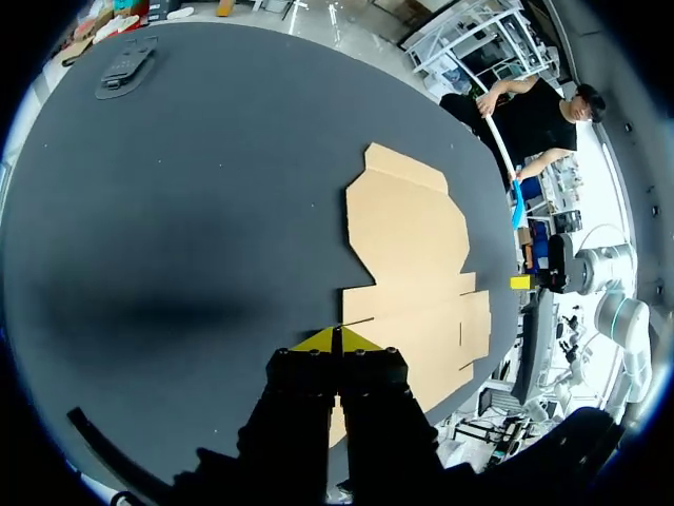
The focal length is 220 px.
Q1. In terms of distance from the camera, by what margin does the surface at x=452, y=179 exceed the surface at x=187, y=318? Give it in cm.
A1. 23.2 centimetres

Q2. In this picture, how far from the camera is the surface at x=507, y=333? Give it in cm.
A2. 46.6 centimetres

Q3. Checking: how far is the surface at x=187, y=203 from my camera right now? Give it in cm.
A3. 15.6 centimetres

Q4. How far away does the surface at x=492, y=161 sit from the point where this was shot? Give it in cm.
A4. 58.0 centimetres

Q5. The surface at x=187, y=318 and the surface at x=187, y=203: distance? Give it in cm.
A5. 9.6 centimetres

